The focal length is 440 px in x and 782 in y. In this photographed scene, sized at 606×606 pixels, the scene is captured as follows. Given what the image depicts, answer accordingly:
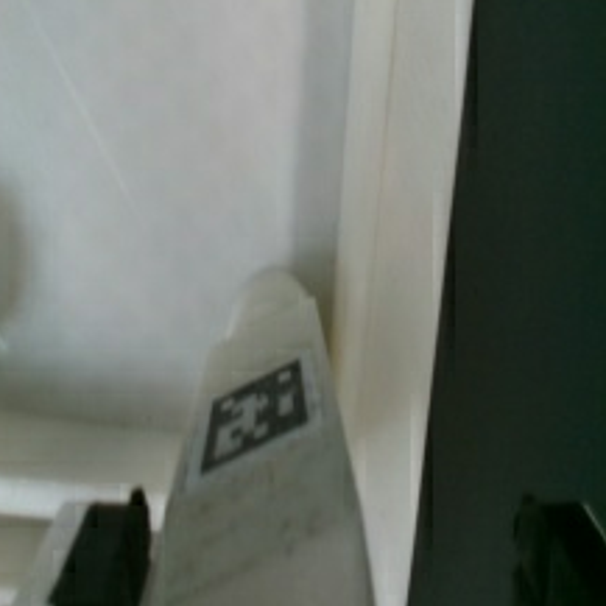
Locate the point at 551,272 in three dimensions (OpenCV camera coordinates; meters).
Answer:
(0.089, -0.006, 0.159)

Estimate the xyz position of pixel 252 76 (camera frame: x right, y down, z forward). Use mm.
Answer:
(-16, -40, 140)

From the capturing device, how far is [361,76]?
130mm

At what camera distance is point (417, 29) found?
117 mm

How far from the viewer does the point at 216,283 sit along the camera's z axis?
0.147 metres

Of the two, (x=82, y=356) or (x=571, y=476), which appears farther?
(x=571, y=476)

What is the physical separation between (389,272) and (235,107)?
5.7cm

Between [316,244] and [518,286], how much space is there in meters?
0.074

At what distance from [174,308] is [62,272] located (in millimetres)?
35

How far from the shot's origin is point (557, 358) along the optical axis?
0.538ft

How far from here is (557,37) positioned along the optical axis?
14.8 cm

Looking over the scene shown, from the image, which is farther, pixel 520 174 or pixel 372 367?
pixel 520 174

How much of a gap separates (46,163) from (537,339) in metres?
0.171

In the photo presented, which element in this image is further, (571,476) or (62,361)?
(571,476)

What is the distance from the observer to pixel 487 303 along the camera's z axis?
15.9cm

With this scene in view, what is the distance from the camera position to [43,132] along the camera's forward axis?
0.137 meters

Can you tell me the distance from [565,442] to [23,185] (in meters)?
0.197

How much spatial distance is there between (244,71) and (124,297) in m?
0.057

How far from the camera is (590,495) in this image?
17.4 centimetres

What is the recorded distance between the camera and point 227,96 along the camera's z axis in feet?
0.460

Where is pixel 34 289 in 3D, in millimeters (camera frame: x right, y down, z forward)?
(-86, -3, 142)
